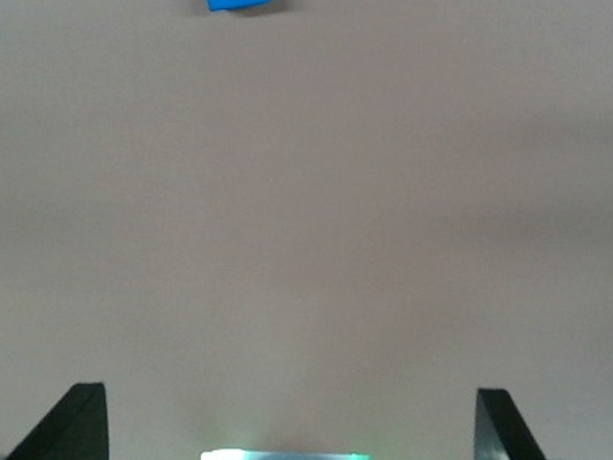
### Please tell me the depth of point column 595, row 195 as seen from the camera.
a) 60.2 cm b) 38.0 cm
a) 60.2 cm

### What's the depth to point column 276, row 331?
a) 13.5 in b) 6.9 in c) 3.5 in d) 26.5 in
d) 26.5 in

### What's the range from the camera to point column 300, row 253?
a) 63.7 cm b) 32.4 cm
a) 63.7 cm

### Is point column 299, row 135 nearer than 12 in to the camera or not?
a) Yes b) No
b) No

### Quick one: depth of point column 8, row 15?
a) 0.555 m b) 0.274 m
a) 0.555 m

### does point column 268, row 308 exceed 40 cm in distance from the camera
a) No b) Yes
b) Yes

